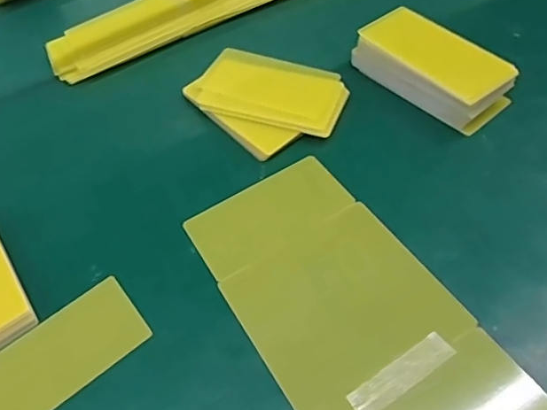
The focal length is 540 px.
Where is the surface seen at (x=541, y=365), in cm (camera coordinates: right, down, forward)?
(17.6, 10.4, 37.7)

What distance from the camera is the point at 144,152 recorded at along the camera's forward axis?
53.0 cm

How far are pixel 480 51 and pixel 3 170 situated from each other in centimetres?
49.9

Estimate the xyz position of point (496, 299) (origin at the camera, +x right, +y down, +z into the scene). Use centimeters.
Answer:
(16.0, 6.6, 40.5)

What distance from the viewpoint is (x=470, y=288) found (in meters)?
0.413

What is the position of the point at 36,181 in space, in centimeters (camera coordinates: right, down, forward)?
(-24.2, -2.6, 53.6)

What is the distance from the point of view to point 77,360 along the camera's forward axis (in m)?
0.403

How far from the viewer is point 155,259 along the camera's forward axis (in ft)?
1.476

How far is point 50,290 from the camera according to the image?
442 mm

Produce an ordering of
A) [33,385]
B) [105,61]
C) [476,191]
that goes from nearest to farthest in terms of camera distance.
1. [33,385]
2. [476,191]
3. [105,61]

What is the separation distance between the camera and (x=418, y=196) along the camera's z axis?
466 mm

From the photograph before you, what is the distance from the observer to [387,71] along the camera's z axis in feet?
1.749

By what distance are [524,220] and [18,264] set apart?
42.6cm

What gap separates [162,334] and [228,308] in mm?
52

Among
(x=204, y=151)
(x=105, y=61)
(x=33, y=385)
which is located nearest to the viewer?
(x=33, y=385)

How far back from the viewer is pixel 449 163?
1.598 feet

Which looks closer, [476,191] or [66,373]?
[66,373]

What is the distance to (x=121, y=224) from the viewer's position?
47.7cm

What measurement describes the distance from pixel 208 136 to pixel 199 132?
1.2cm

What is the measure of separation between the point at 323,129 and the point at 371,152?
50mm

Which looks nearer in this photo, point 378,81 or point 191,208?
point 191,208

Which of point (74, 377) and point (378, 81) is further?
point (378, 81)

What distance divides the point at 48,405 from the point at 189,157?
240 mm
